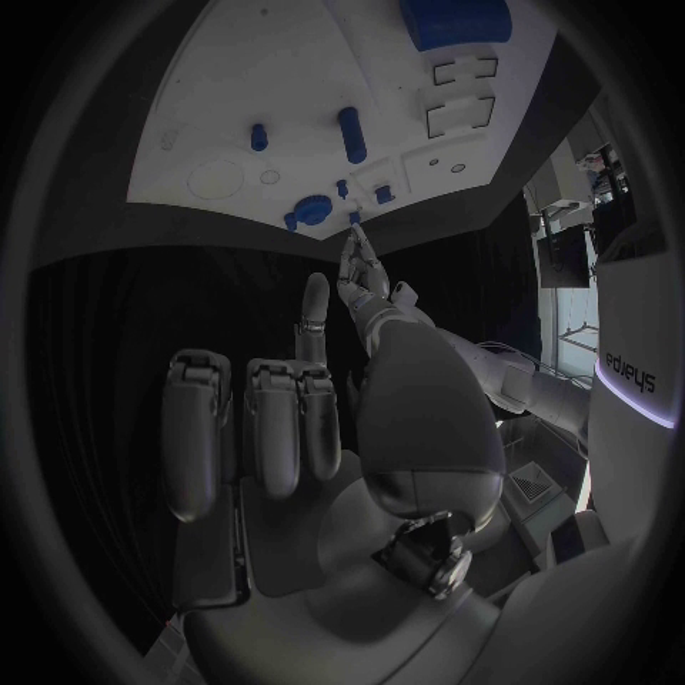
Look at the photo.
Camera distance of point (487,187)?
276 mm
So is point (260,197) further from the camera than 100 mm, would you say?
yes
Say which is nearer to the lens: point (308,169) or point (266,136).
point (266,136)
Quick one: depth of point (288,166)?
173 mm
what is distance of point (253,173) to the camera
169 mm
